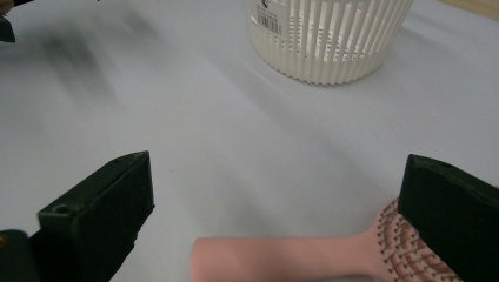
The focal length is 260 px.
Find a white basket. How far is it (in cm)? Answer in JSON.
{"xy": [323, 39], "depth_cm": 20.0}
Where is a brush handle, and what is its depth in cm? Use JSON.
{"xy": [231, 260], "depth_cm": 13.9}
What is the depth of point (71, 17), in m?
0.364
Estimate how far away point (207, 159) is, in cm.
21.0
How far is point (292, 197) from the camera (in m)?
0.185
